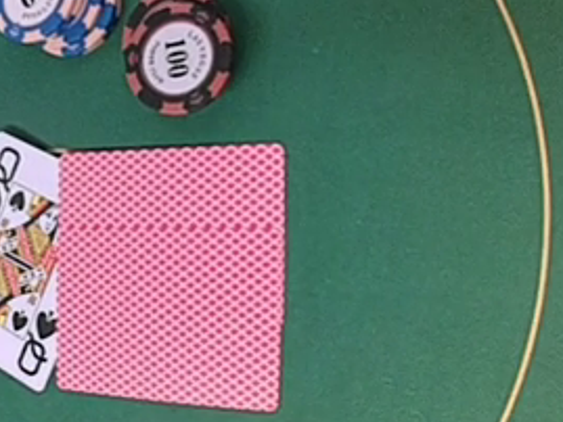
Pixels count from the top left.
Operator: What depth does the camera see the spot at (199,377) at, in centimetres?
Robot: 25 centimetres.
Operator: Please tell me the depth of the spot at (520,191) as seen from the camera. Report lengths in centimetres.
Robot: 22 centimetres.
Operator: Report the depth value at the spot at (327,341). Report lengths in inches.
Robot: 9 inches.
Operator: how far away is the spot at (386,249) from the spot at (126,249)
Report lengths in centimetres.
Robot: 9 centimetres.
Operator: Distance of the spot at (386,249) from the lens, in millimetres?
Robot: 234 millimetres.
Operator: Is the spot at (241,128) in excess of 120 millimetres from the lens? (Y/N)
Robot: Y.
